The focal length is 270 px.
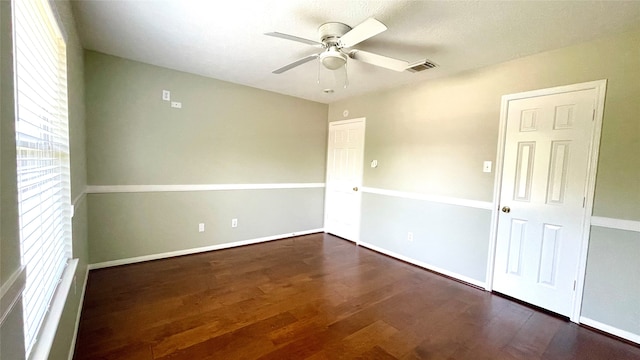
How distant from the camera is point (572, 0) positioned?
5.65ft

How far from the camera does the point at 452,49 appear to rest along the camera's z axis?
251cm

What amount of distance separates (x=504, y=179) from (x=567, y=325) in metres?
1.37

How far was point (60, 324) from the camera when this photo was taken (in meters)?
1.36

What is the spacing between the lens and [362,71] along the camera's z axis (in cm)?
316

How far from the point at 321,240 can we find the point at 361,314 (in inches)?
85.3

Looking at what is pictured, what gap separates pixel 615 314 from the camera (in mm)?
2178

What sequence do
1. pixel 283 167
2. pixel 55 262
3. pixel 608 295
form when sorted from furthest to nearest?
pixel 283 167 > pixel 608 295 > pixel 55 262

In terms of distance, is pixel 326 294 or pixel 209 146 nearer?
pixel 326 294

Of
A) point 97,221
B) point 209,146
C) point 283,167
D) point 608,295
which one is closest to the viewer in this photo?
point 608,295

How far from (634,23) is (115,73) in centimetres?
468

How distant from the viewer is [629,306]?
2.12 meters

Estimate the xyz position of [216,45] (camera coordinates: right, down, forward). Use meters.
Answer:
(-1.00, -1.30, 2.59)

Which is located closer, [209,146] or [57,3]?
[57,3]

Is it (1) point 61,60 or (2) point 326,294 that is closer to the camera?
(1) point 61,60

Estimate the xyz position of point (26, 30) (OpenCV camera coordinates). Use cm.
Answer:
(-118, -60, 108)

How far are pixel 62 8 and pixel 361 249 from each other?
3957 millimetres

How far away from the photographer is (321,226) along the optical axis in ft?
16.4

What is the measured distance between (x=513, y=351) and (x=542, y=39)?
8.18ft

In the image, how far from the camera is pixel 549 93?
2473 mm

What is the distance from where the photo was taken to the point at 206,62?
305cm

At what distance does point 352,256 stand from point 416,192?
1.25 meters

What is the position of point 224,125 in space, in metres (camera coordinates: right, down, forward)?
(-1.34, -0.76, 3.76)
